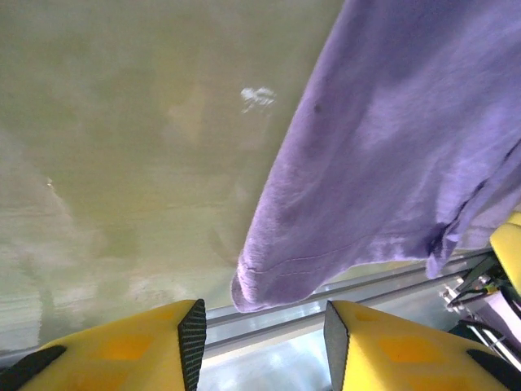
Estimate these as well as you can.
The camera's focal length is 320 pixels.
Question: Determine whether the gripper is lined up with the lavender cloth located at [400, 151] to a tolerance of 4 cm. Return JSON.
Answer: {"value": false}

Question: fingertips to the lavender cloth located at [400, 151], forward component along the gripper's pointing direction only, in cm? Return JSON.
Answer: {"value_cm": 4.4}

